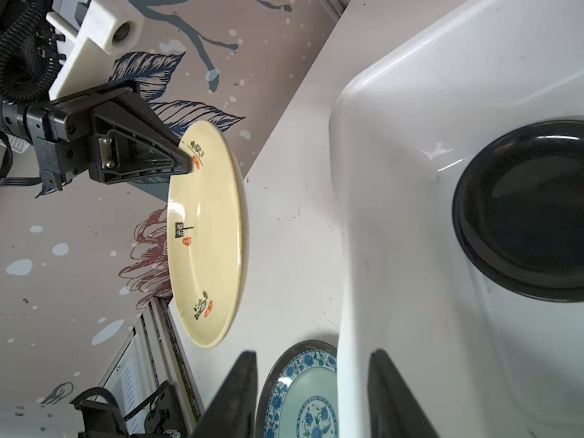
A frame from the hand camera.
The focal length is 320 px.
Which side of the fingers is the black plate at (568,201) on, and how far over? Round it.
About 21 cm right.

How far should I advance the hand so its fingertips are level with the black plate at (568,201)? Round it.
The black plate at (568,201): 17 cm.

